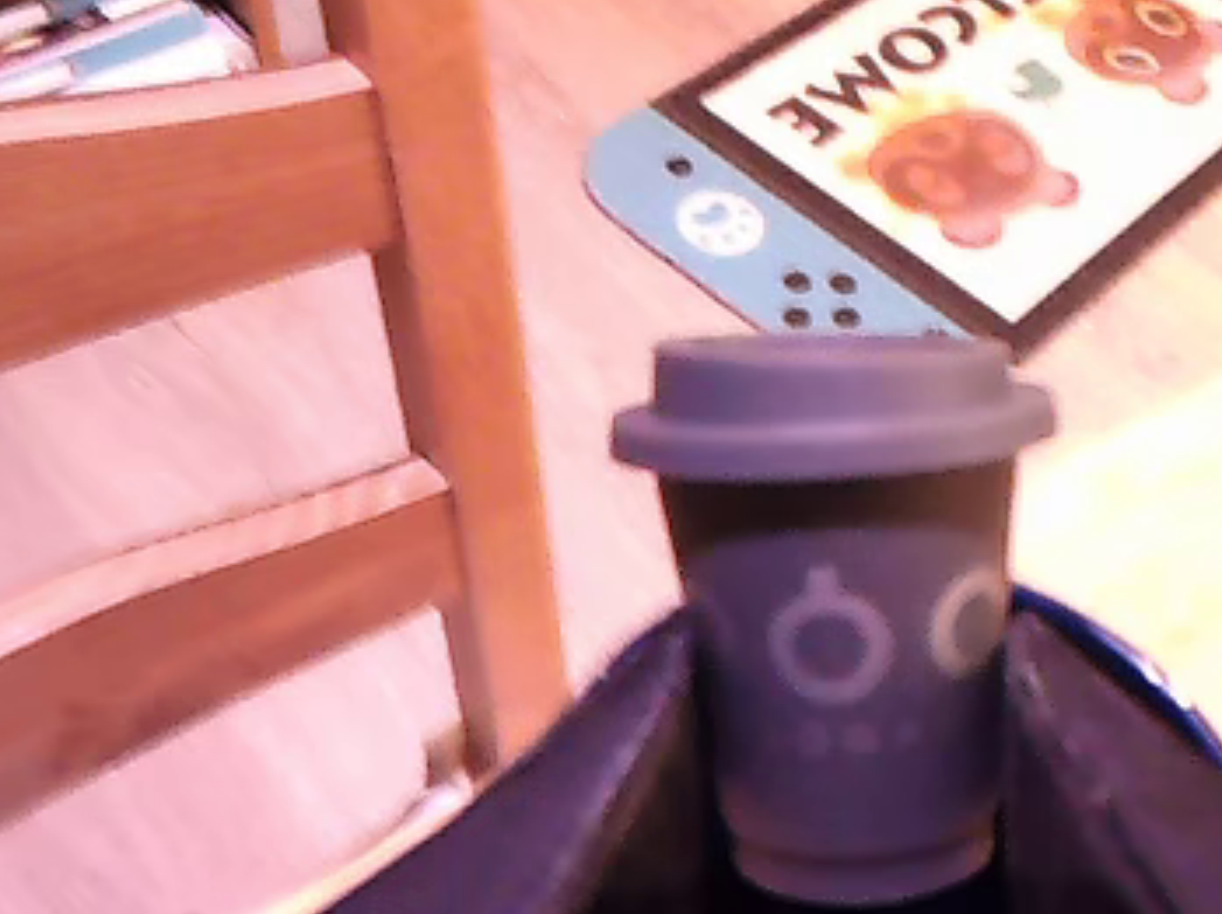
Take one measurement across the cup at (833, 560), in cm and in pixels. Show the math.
Actual size ≈ 4.2 cm
Endpoints: (833, 337), (833, 901)
Apparent size = 901 − 337 = 564 px
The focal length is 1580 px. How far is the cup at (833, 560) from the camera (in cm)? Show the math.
Distance from the camera = focal length × actual size / apparent size = 1580 × 4.2 / 564 = 11.8 cm
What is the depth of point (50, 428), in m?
1.124
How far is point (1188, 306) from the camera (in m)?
1.322
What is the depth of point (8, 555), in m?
1.054
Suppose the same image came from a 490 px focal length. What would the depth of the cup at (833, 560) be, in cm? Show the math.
Distance from the camera = focal length × actual size / apparent size = 490 × 4.2 / 564 = 3.6 cm
